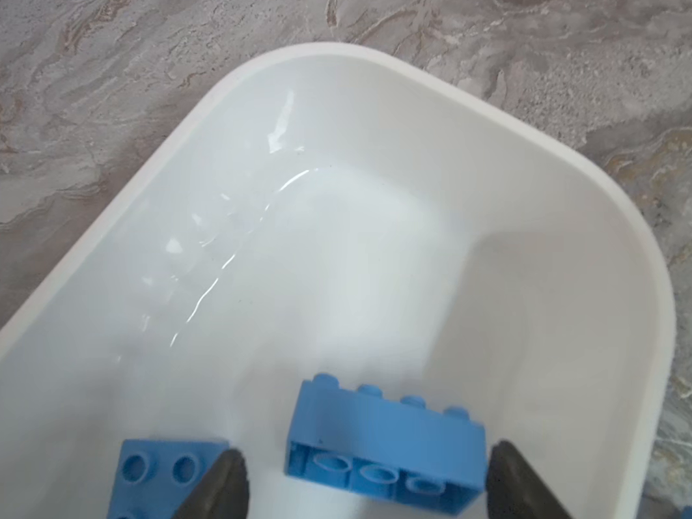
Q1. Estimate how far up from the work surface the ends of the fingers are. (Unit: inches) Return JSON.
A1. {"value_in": 3.3}

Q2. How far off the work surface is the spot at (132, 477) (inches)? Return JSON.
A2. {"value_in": 1.0}

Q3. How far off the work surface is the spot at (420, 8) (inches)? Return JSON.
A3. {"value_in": 0.0}

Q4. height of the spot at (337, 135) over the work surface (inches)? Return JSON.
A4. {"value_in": 1.1}

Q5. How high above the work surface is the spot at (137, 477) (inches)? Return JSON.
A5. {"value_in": 1.0}

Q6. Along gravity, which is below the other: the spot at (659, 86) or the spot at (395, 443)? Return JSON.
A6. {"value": "spot at (659, 86)"}

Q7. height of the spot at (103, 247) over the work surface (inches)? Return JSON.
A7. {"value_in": 2.5}

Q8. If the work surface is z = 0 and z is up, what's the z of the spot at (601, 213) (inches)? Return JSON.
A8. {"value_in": 2.4}

